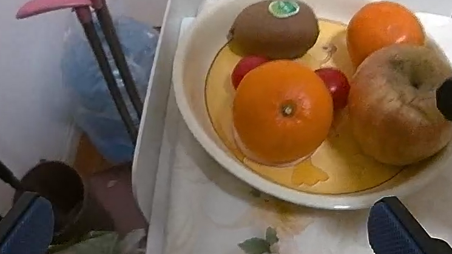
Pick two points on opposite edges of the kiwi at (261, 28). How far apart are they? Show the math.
True size ~ 6.5 cm
Endpoints: (229, 28), (319, 28)
Size in pixels = 319 - 229 = 90 px
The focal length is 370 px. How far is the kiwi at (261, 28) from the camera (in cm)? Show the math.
Depth = focal length * true size / size in pixels = 370 * 6.5 / 90 = 26.7 cm
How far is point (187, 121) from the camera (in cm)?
20.6
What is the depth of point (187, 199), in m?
0.206
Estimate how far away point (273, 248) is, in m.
0.188
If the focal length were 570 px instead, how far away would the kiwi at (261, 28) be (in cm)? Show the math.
Depth = focal length * true size / size in pixels = 570 * 6.5 / 90 = 41.2 cm
